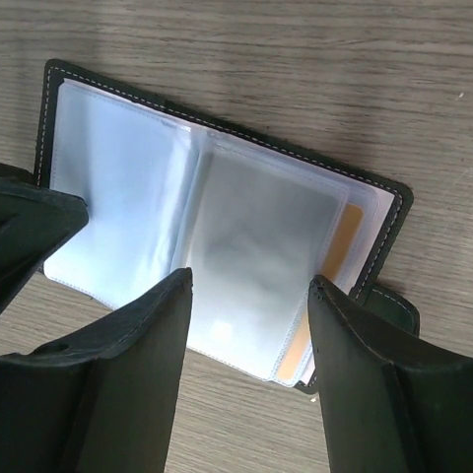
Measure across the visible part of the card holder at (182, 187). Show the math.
Physical size ≈ 15.6 cm
Edge pixels: (35, 173), (365, 294)
Size in the image = √((365 − 35)² + (294 − 173)²) = 351 px
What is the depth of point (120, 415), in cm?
7.2
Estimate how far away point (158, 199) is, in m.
0.161
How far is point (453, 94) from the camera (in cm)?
12.6
